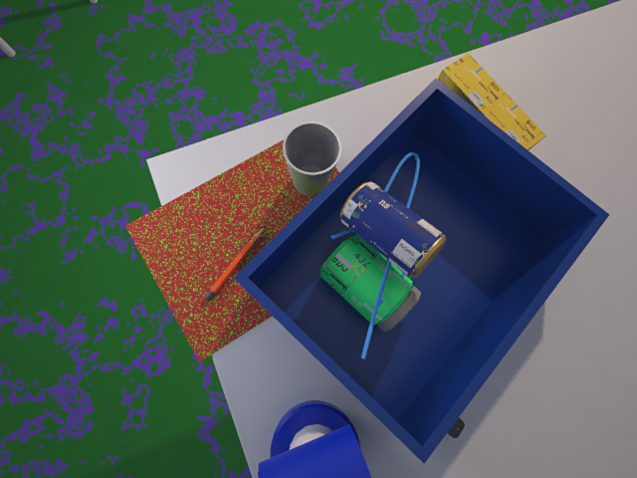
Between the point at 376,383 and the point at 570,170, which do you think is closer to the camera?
the point at 376,383

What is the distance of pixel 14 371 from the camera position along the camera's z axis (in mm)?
1155

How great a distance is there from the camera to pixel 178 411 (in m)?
1.149

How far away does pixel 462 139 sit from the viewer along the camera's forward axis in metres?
0.575

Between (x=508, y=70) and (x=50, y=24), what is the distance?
5.593 ft

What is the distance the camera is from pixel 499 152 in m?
0.540

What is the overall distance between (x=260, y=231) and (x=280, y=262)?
0.067 metres

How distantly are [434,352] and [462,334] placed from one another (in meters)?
0.052

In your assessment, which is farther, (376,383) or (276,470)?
(376,383)

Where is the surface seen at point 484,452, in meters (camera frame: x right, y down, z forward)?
(0.235, 0.302, 0.528)

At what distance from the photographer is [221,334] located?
1.804 feet

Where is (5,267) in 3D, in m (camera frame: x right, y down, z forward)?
(-1.035, 0.094, 1.233)

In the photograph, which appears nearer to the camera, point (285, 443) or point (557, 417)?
point (285, 443)

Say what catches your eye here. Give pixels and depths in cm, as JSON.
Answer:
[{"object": "pencil", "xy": [233, 265], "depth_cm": 56.6}, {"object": "cup", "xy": [312, 155], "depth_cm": 59.6}, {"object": "can", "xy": [391, 228], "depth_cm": 44.1}, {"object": "jar", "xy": [364, 282], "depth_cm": 49.5}]

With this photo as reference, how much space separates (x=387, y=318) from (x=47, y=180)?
4.479 ft

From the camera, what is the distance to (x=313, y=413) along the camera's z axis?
498mm

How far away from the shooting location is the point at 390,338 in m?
0.557

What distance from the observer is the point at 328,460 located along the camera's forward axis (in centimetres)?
34.7
